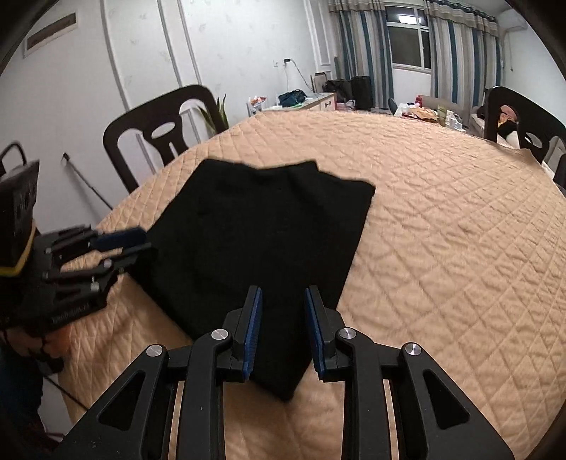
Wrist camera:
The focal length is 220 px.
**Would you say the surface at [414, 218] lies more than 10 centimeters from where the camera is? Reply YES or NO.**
YES.

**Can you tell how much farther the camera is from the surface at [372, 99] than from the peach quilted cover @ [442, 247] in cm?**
297.9 centimeters.

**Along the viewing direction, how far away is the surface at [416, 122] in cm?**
41.0 centimeters.

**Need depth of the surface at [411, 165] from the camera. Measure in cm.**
26.4 centimeters.

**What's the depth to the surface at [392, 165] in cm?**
26.9 centimeters.

